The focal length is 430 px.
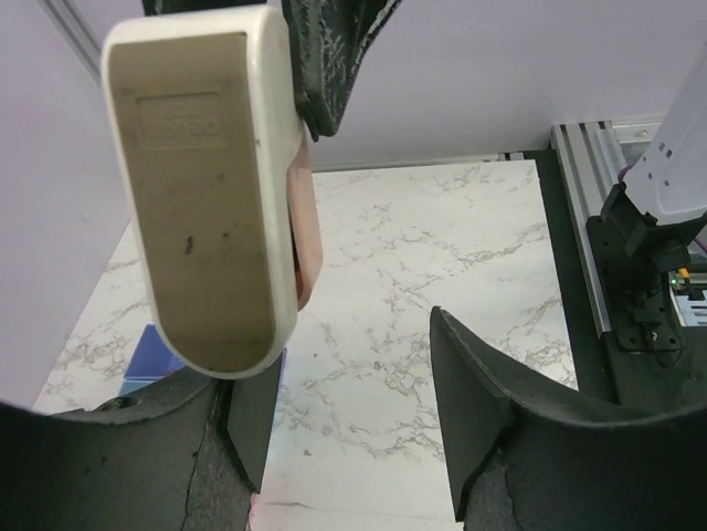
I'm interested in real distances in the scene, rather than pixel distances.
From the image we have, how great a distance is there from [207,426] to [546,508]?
58mm

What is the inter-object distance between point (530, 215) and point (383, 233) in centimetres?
21.5

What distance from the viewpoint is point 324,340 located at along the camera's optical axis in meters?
0.57

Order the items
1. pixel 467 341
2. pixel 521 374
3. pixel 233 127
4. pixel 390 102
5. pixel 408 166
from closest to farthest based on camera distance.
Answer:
pixel 233 127 < pixel 521 374 < pixel 467 341 < pixel 390 102 < pixel 408 166

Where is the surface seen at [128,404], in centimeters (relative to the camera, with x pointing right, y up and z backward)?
(-4.0, -2.4, -7.5)

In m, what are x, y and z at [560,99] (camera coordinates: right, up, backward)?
(0.319, 0.267, -0.684)

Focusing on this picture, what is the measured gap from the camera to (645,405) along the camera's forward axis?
0.45m

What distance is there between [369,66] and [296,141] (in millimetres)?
649

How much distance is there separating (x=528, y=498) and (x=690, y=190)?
1.384 feet

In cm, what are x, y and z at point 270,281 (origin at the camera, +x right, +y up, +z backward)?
(-1.5, -0.2, -7.5)

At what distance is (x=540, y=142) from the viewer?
0.75 meters

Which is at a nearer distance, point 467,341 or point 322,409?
point 467,341

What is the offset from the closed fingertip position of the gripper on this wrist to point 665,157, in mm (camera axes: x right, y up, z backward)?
(268, 114, -224)

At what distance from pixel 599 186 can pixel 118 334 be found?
739mm

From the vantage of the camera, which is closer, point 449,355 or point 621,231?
point 449,355

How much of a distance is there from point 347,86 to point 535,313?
502 millimetres

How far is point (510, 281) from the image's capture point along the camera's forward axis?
1.868 ft

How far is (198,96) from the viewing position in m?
0.07

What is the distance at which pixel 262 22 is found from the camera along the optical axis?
0.218 feet

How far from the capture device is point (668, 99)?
0.67 meters

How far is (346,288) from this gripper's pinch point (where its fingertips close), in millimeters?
460

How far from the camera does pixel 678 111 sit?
1.157ft

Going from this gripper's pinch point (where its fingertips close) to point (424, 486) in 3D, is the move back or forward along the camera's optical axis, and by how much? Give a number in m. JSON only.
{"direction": "forward", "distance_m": 0.298}

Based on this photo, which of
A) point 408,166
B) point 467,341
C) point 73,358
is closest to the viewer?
point 467,341

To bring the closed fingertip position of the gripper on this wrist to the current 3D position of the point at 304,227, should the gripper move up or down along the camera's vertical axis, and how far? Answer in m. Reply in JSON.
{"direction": "up", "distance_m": 0.027}

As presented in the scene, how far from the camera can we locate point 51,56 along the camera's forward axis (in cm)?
62.7
